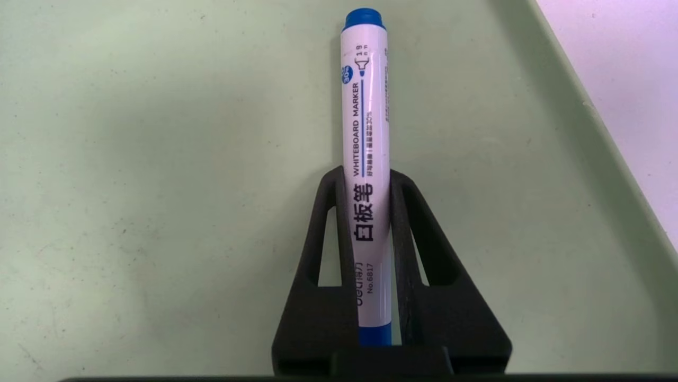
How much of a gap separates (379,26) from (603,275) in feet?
0.394

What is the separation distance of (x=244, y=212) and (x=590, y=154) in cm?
11.8

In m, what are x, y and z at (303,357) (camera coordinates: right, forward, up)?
(-0.009, 0.083, -0.040)

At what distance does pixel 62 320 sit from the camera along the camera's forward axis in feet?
0.389

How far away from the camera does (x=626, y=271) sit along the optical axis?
11.4cm

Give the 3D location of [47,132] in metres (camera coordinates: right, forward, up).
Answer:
(-0.101, 0.117, 0.021)

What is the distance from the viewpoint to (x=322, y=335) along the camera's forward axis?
88 mm

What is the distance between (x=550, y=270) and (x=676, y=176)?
0.053 metres

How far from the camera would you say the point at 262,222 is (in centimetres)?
11.6

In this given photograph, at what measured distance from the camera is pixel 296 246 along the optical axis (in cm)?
11.6

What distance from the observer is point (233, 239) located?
117 mm

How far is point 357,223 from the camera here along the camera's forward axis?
139 millimetres

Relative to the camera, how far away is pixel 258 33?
0.115m

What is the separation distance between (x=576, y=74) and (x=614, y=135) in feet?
0.079

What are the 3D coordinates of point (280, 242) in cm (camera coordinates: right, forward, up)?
(-1.9, 11.6, -1.7)

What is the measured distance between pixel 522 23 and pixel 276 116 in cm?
8.8

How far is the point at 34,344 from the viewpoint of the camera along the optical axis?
4.69 inches

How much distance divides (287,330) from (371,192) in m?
0.065
